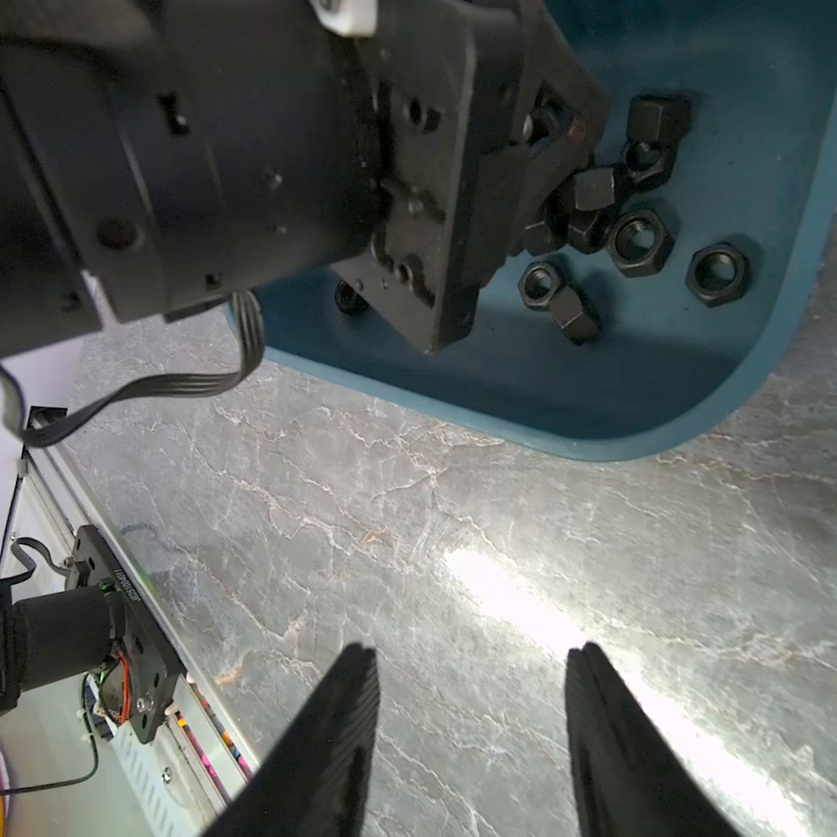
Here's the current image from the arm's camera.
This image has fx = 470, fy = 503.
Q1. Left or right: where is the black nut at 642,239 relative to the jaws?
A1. Right

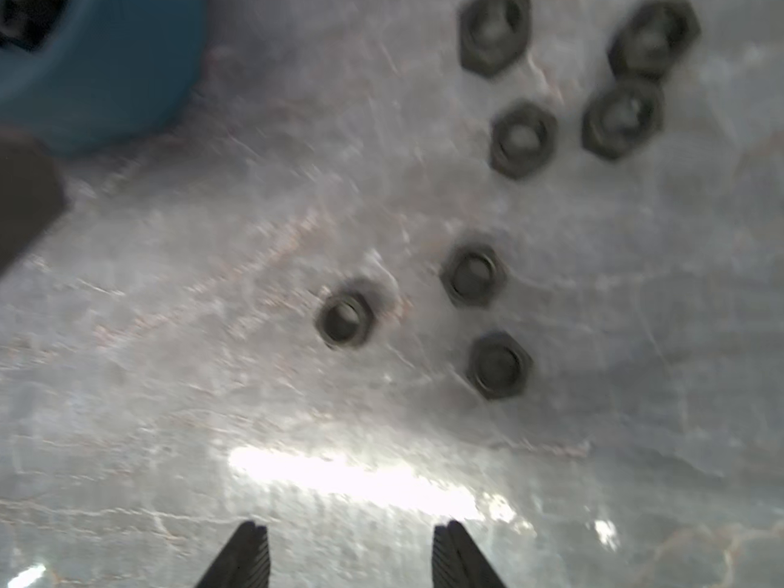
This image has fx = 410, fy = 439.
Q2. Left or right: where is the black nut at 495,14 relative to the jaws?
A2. Right

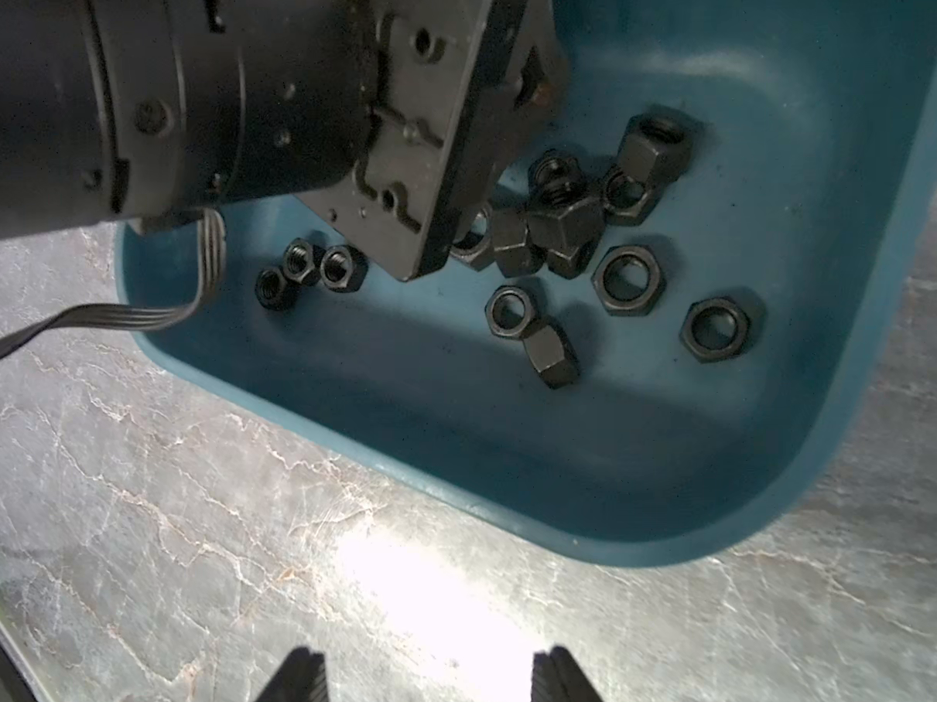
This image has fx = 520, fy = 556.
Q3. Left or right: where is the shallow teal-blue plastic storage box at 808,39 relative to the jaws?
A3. Right

